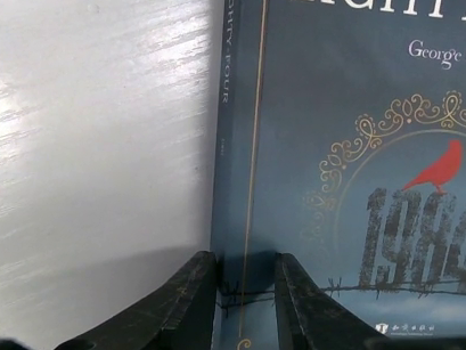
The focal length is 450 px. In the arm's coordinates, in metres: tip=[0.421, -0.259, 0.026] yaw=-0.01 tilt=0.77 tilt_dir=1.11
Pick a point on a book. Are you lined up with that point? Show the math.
Book: at (407, 72)
Where the gripper would land if lowered straight down: (244, 261)
Offset right in the picture: about 0.044 m
Offset up in the picture: about 0.060 m
Picture right, in the arm's axes = (cos(yaw), sin(yaw)) = (cos(-0.01), sin(-0.01)) = (1.000, -0.010)
Picture up, in the arm's axes = (-sin(yaw), cos(yaw)) = (0.010, 1.000)
Move = offset right * picture right + offset up * picture up = 0.044 * (1.000, -0.010) + 0.060 * (0.010, 1.000) = (0.045, 0.060) m
New position = tip + move = (0.421, -0.259) + (0.045, 0.060) = (0.466, -0.199) m
Distance to move = sqrt(0.045^2 + 0.060^2) = 0.075 m
Lined up (within 0.02 m)? 0.075 >= 0.02, so no
